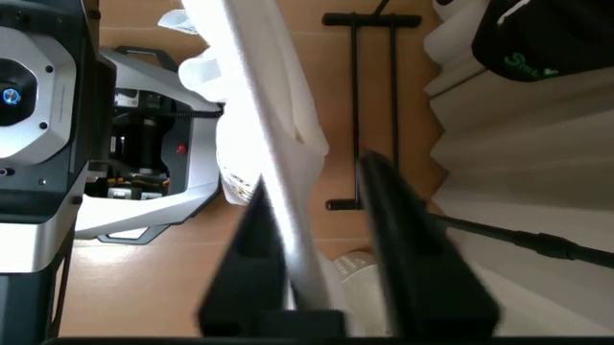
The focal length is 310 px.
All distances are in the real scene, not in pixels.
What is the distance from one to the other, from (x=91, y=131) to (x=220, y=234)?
33.47 inches

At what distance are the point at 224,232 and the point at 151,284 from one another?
13.26 inches

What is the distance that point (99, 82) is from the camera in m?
0.41

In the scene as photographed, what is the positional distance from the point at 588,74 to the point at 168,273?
1.38 m

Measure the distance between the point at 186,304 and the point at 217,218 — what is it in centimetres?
34.6

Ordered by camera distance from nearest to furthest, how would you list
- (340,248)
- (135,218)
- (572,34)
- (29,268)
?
(29,268) → (572,34) → (135,218) → (340,248)

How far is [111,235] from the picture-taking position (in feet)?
3.06

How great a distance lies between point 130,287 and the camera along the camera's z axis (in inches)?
45.39

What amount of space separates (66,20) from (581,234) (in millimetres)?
1012

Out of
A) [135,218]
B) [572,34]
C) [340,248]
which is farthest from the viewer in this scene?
[340,248]

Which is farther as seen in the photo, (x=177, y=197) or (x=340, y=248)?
(x=340, y=248)

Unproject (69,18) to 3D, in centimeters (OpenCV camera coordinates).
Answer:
(-26.6, -17.4, 34.7)

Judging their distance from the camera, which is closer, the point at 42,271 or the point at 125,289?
the point at 42,271

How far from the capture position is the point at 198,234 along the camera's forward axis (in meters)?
1.19

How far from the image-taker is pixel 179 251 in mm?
1178

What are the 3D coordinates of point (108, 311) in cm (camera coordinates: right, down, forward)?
(-73.1, 52.9, 114.2)

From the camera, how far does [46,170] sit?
0.34 metres

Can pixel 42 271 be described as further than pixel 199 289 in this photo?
No

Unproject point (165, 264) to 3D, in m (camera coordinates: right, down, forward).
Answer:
(-0.527, 0.357, 1.170)

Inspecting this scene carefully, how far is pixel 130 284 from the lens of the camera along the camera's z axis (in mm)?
1153

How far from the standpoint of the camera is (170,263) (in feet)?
3.85

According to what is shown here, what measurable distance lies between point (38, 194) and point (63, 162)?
4.2cm

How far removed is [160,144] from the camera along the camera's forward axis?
3.201 feet
